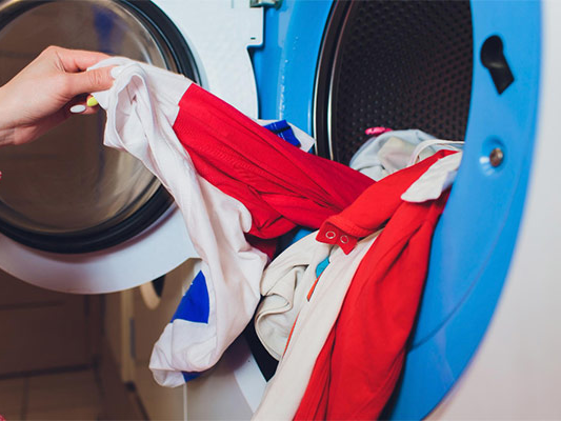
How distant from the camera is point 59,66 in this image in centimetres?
63

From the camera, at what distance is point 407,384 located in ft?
1.56

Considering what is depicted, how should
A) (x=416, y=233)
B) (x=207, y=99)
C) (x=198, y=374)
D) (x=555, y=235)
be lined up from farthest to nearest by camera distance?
(x=198, y=374) → (x=207, y=99) → (x=416, y=233) → (x=555, y=235)

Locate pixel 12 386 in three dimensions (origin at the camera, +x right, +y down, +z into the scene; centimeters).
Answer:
(-90, 59, 181)

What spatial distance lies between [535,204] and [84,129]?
25.4 inches

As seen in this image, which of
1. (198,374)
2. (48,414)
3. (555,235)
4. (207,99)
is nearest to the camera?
(555,235)

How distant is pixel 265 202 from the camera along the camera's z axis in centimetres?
67

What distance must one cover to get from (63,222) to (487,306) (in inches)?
23.6

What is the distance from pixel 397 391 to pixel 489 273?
17cm

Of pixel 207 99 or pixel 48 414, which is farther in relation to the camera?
pixel 48 414

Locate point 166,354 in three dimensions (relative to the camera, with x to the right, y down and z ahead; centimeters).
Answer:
(-15, 19, 71)

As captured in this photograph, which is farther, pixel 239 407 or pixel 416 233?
pixel 239 407

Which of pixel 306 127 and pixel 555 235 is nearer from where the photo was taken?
pixel 555 235

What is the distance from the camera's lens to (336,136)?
2.67 feet

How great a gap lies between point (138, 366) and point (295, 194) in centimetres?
91

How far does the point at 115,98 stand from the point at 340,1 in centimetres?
37

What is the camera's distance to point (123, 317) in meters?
1.47

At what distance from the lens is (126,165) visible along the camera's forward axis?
0.80 meters

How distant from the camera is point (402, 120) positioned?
0.88 meters

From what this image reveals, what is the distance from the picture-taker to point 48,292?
185 centimetres

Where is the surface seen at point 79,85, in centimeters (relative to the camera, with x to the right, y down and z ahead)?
(-22, -14, 59)

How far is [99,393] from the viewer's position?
177cm

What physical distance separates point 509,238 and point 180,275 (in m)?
0.62
